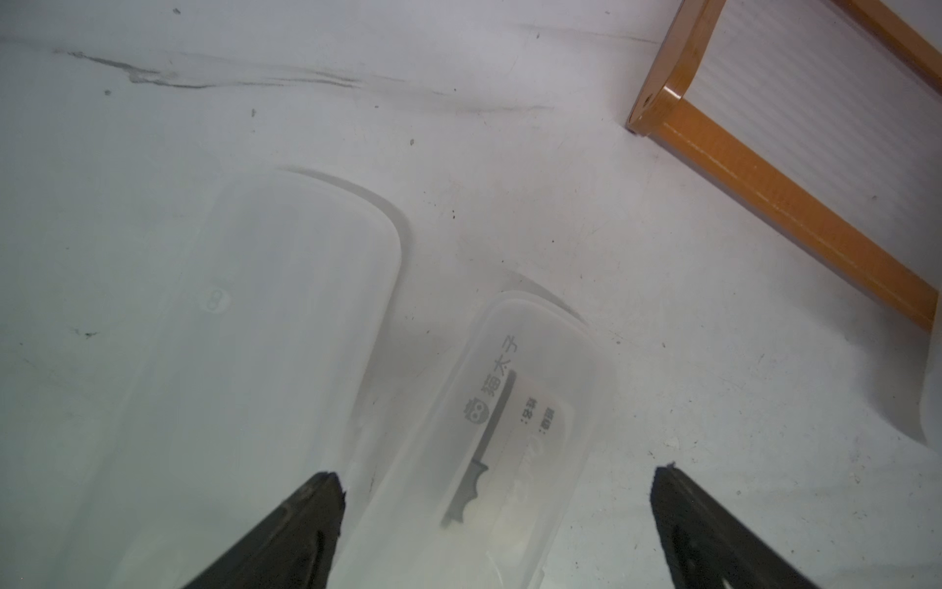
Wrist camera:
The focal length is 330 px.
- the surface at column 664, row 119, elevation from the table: 2.2 cm
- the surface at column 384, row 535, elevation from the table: 0.0 cm
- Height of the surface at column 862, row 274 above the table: 2.0 cm
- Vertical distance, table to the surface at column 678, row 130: 2.1 cm
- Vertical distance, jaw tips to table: 5.8 cm
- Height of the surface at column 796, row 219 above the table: 2.1 cm
